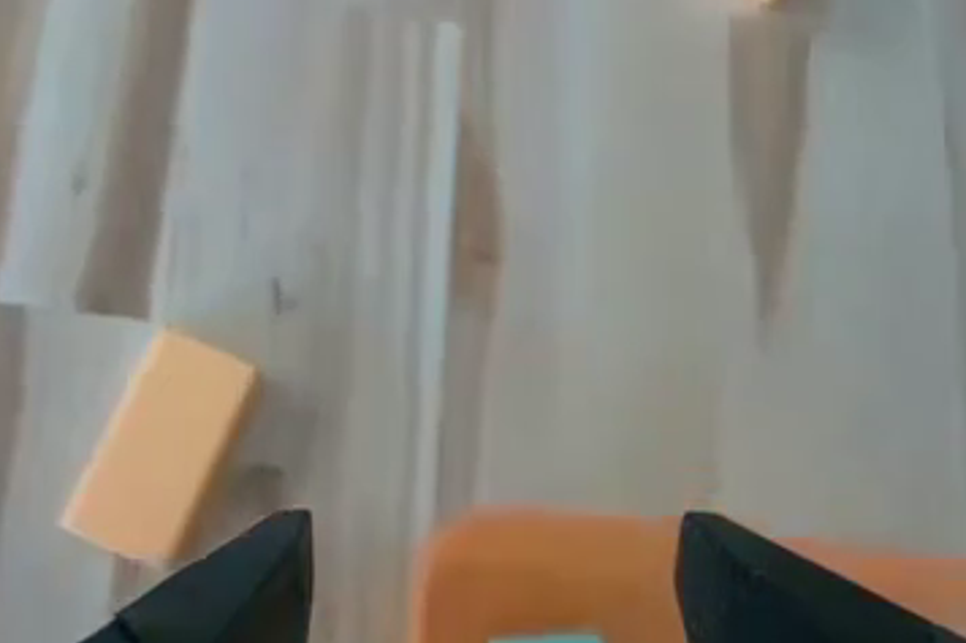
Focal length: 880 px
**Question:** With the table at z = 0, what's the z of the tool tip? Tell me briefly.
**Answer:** I'd estimate 15cm.

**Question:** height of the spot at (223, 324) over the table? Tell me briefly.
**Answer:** It's 0cm up.

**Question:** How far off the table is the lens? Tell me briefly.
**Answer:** The camera is at 26cm.

